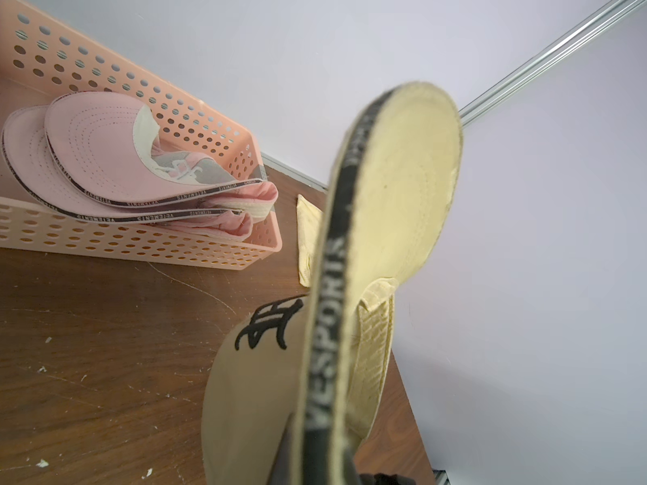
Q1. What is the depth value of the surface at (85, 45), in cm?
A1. 27.8

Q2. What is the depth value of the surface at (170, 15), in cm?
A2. 35.9

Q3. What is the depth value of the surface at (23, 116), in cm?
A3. 21.0

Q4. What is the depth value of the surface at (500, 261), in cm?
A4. 61.3

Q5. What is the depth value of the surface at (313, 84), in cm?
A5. 51.3

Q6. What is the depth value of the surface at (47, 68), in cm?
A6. 27.4

